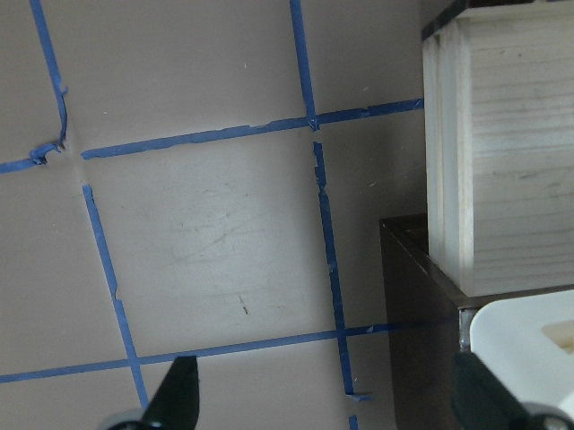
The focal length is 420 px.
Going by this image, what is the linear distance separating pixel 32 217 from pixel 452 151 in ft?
1.361

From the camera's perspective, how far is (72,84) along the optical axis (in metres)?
0.406

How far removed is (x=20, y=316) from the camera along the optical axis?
0.466 m

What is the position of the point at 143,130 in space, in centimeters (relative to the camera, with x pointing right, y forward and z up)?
(-14.6, 41.7, 8.7)

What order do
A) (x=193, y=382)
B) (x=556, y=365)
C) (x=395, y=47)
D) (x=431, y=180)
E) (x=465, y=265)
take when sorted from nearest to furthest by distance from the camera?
(x=193, y=382), (x=556, y=365), (x=465, y=265), (x=431, y=180), (x=395, y=47)

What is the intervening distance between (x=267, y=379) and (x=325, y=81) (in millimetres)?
337

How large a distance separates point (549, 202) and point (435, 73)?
0.131m

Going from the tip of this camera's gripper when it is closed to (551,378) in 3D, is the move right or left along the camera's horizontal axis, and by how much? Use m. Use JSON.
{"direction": "right", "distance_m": 0.100}

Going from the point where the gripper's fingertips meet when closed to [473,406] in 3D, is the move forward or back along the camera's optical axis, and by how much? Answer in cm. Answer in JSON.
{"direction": "back", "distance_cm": 3.3}

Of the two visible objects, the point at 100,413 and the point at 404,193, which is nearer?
the point at 404,193

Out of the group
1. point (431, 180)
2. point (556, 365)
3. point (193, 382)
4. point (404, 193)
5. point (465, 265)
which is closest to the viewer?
point (193, 382)

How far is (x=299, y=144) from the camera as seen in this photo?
1.381 feet

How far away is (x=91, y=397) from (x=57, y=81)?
35.7cm

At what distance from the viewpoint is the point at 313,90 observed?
0.409m

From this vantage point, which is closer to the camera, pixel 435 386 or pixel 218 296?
pixel 435 386

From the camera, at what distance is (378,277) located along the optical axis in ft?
1.493

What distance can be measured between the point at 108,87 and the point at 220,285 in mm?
232

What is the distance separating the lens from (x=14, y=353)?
47.7 centimetres

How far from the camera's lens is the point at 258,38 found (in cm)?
39.7

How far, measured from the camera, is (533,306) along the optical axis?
0.726ft

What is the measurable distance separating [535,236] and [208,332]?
1.116 feet

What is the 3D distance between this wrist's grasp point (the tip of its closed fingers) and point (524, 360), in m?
0.104

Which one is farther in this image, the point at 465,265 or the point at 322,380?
the point at 322,380

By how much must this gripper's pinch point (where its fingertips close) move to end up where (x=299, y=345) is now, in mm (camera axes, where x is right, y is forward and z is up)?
(-1, 315, -90)

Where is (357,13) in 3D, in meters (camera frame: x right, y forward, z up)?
(0.064, 0.392, 0.191)

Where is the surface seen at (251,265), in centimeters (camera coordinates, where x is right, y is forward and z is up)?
(-4.1, 45.2, -5.3)

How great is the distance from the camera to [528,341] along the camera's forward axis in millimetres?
200
